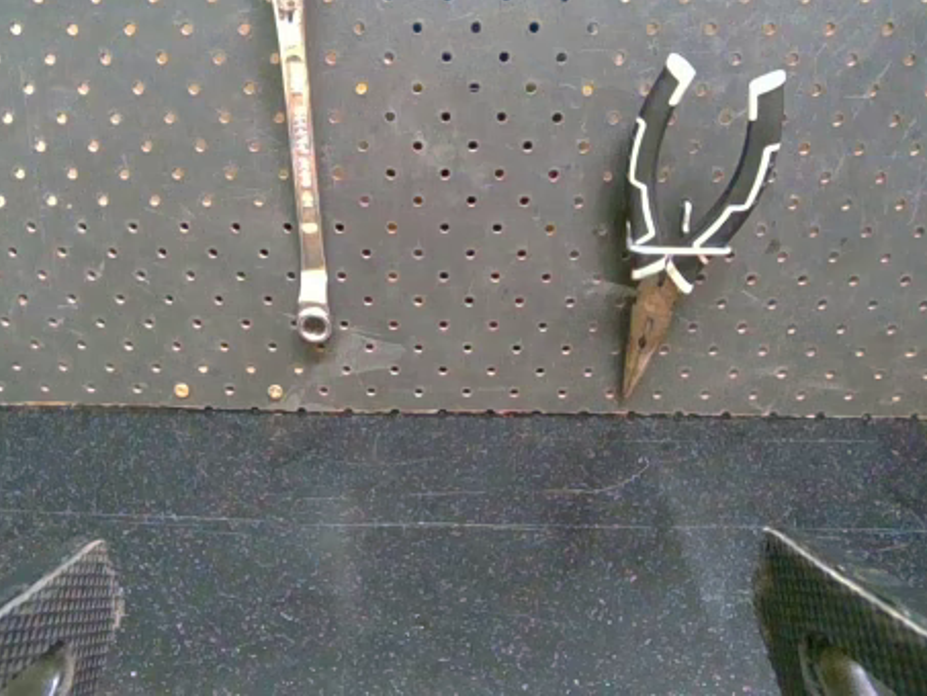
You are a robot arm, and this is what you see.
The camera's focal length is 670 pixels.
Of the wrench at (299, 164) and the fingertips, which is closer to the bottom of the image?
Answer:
The fingertips
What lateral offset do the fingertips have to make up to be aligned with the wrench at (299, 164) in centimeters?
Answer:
7.1 left
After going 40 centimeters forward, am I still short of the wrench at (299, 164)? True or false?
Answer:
False
